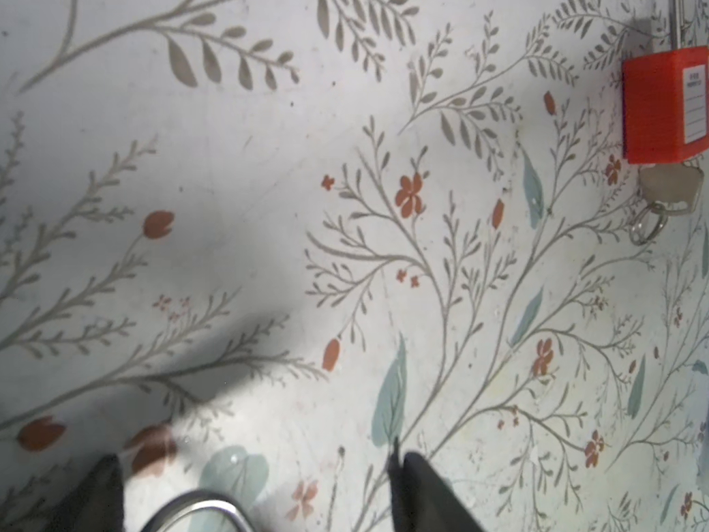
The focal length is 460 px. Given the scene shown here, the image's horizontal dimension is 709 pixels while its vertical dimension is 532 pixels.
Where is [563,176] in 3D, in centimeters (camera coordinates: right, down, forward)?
(8.3, -3.5, 20.9)

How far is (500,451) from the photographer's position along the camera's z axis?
20.2 centimetres

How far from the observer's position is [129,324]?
0.298ft

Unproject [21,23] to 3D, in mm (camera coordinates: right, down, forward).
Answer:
(-59, -40, 68)

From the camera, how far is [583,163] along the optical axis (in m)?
0.219

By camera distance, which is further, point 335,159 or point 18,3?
point 335,159

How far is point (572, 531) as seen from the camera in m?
0.256

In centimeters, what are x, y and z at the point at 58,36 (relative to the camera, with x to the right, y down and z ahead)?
(-5.4, -4.0, 7.3)

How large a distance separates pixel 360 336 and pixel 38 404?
0.280 feet

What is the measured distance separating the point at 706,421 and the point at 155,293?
41.1 centimetres

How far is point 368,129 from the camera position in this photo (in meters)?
0.130

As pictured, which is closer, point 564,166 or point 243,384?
point 243,384

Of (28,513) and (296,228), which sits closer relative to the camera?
(28,513)

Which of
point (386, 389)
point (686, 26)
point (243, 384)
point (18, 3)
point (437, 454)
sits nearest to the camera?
point (18, 3)

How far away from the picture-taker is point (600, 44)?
0.216m

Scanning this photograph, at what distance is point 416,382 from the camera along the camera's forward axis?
6.31 inches

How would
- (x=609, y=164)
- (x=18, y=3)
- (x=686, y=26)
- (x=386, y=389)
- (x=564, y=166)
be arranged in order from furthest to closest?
1. (x=686, y=26)
2. (x=609, y=164)
3. (x=564, y=166)
4. (x=386, y=389)
5. (x=18, y=3)

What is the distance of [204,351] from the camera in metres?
0.104

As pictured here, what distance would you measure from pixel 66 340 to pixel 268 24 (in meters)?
0.080

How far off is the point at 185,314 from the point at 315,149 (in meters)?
0.051

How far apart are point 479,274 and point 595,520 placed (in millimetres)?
168

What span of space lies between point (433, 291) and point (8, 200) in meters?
0.125

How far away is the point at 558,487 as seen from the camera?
24.1 centimetres
